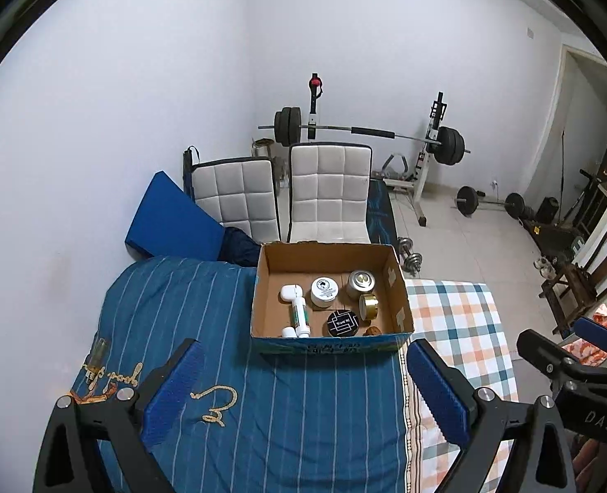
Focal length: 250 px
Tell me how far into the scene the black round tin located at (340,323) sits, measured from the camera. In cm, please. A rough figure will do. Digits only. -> 54
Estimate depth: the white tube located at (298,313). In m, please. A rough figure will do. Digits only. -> 0.56
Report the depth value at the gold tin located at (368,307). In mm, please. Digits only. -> 537
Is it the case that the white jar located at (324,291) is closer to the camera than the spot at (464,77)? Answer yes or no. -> yes
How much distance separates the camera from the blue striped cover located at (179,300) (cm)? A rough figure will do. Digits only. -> 59
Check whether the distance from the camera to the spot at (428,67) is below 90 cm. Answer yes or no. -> no
